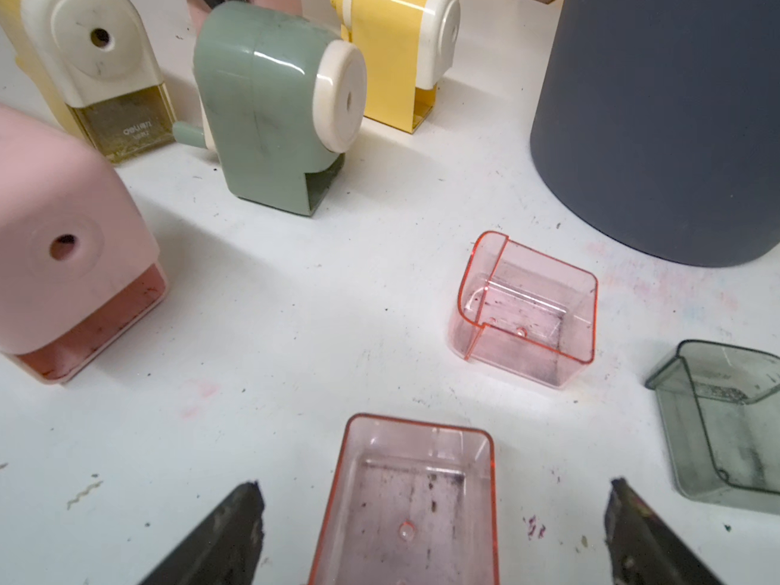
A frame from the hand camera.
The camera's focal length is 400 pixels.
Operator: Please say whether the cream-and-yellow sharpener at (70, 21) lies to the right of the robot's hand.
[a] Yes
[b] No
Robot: [b] No
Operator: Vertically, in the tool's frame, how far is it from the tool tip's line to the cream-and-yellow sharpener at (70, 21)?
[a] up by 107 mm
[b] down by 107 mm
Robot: [a] up by 107 mm
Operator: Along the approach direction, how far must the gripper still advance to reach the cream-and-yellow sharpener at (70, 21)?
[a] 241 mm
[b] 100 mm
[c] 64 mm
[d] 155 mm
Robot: [d] 155 mm
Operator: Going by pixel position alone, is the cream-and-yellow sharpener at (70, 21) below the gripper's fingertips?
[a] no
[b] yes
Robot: [a] no
